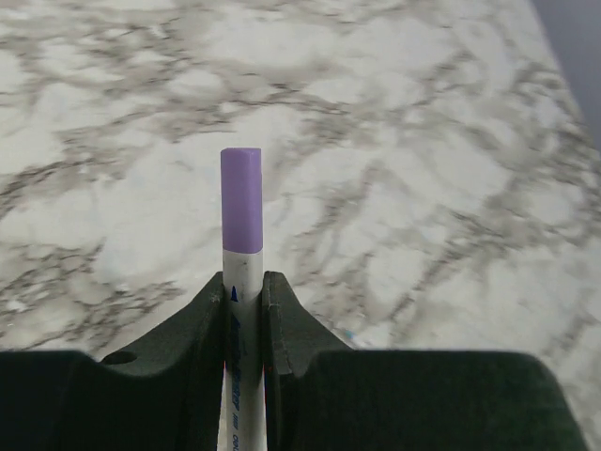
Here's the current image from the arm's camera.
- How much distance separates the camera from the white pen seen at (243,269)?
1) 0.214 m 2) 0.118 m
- 2
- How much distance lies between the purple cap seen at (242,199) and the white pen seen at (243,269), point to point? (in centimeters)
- 2.0 cm
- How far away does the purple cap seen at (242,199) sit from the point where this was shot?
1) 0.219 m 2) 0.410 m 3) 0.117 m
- 3
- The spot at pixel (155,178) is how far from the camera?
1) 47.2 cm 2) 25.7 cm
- 2
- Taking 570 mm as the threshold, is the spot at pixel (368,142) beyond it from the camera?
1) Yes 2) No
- 2
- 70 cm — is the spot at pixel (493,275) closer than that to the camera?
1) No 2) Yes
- 2
